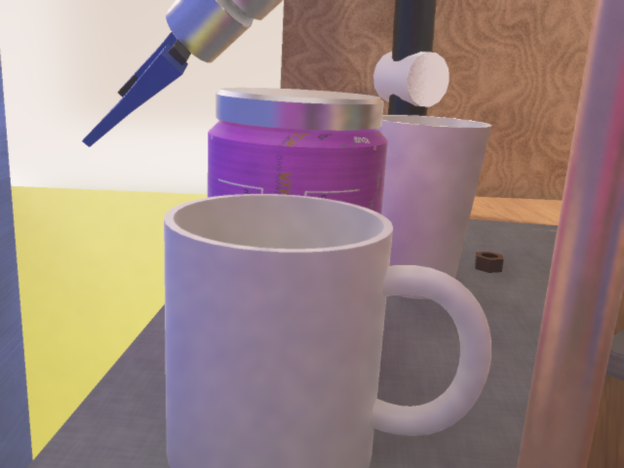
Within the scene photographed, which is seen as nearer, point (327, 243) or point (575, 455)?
point (575, 455)

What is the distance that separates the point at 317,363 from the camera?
0.610 ft

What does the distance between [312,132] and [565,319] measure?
0.411 feet

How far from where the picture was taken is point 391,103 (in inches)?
25.42

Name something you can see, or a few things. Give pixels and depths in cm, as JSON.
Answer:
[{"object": "nut", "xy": [488, 261], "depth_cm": 44.6}, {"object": "mug", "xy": [293, 333], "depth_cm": 18.1}]

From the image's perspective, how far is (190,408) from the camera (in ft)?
0.647

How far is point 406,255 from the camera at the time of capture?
382mm

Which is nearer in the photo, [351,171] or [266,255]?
[266,255]

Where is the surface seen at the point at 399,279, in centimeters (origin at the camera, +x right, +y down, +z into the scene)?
(2.8, 1.5, 19.9)

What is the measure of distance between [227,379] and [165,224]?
53mm

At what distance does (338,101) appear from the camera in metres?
0.258

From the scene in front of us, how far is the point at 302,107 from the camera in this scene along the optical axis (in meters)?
0.254

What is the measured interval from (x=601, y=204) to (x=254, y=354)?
0.363ft

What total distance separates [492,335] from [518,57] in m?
0.460

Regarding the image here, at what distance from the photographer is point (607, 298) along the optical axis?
7.28 inches

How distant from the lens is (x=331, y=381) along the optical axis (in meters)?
0.190

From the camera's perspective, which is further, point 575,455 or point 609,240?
point 575,455

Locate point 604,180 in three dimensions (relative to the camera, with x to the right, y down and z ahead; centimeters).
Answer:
(8.4, -1.5, 17.6)
